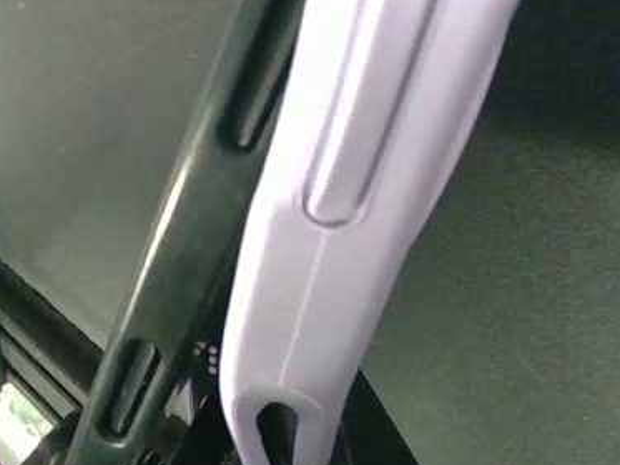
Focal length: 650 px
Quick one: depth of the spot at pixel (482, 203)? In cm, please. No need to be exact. 13 centimetres
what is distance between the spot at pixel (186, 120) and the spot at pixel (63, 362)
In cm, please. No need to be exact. 18 centimetres
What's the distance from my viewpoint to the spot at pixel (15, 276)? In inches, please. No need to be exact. 12 inches
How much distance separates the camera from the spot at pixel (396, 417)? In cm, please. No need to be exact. 17 centimetres
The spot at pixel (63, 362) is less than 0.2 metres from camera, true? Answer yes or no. No
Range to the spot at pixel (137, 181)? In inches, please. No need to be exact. 8 inches
